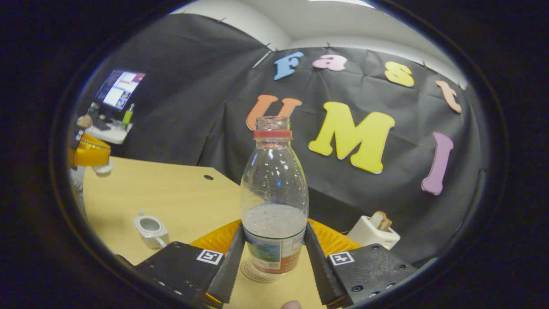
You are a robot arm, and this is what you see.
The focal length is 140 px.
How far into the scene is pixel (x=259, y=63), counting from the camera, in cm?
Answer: 110.7 centimetres
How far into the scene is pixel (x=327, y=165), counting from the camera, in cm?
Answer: 57.8 centimetres
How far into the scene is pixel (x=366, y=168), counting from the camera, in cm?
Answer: 49.8 centimetres
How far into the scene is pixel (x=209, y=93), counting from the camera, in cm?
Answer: 90.3 centimetres
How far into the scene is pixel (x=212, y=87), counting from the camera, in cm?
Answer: 90.5 centimetres
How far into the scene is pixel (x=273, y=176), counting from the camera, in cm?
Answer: 10.2 centimetres
